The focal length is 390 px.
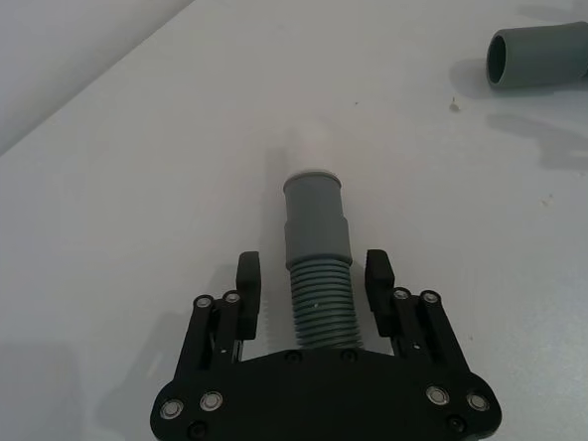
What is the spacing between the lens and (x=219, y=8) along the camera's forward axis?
24.5cm

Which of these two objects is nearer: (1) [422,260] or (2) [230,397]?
(2) [230,397]

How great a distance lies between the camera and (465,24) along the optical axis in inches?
9.08

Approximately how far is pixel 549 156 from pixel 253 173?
0.147m

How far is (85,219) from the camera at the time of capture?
0.184 metres

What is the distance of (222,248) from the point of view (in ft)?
0.580

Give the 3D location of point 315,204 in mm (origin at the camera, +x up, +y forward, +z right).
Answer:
(7, 164, 9)

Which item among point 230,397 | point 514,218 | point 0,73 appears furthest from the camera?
point 0,73

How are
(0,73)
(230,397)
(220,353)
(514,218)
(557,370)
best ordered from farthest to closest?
(0,73) > (514,218) > (557,370) > (220,353) > (230,397)

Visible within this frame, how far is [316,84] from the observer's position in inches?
8.51

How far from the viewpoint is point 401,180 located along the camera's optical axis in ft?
0.619

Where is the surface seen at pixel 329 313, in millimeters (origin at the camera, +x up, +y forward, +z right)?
(-35, 148, 13)

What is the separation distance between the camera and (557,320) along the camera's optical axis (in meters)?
0.158

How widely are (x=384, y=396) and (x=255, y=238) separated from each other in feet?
0.321

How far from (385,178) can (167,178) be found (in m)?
0.107

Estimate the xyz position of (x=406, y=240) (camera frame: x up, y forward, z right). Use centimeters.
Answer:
(-0.9, 17.5, 5.1)

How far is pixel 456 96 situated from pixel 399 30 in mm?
57

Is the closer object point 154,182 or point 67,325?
point 67,325

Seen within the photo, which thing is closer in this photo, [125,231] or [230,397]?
[230,397]

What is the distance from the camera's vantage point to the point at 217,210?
0.186 m

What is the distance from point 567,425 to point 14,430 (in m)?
0.205

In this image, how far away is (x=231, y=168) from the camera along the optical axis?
0.640 feet

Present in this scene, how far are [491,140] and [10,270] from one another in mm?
236
